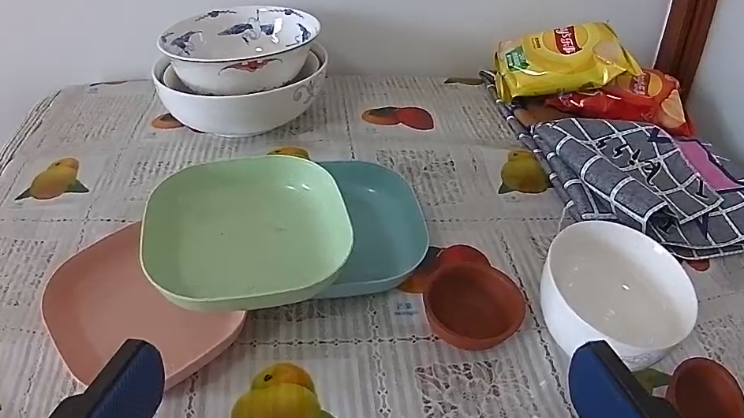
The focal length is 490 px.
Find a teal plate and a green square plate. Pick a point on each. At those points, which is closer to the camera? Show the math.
Teal plate: at (390, 232), depth ≈ 40.6 cm
Green square plate: at (259, 232), depth ≈ 35.2 cm
Comparison: 35.2 < 40.6
Answer: green square plate
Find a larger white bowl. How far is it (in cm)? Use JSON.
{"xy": [263, 111], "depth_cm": 46.3}
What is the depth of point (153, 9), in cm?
55.9
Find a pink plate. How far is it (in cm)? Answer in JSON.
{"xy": [101, 300], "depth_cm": 32.1}
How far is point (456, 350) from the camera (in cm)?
32.4
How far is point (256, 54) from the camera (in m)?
0.571
